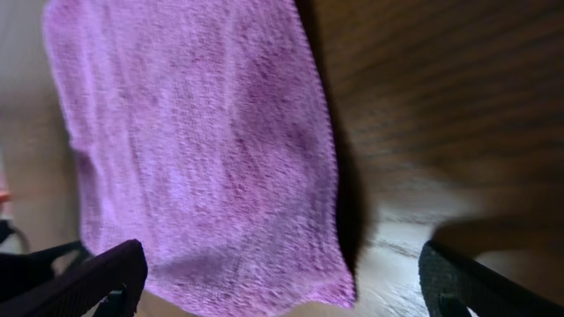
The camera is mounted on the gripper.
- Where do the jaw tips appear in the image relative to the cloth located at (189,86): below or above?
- Below
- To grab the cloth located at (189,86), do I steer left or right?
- Left
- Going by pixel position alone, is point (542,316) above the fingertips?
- No
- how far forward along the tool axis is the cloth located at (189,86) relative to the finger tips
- 3.7in
